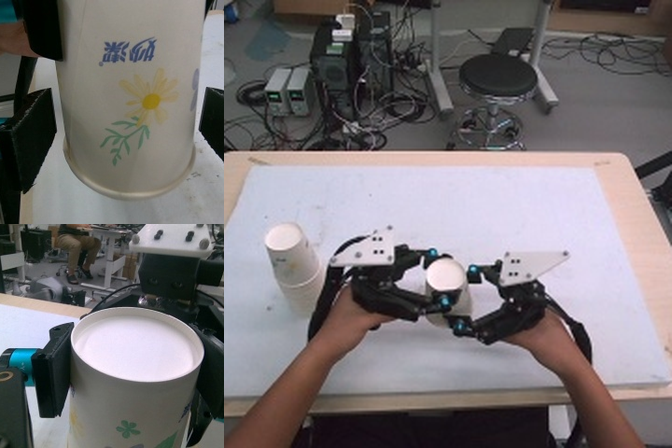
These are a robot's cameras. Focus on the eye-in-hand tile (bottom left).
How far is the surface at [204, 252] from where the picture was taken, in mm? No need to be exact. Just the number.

120

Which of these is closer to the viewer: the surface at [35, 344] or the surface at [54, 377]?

surface at [54, 377]

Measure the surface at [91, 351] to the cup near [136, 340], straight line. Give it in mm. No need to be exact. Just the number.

21

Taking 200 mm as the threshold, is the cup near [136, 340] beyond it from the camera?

No.

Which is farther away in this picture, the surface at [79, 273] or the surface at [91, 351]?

surface at [79, 273]

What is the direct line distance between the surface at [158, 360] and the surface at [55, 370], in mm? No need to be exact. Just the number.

39

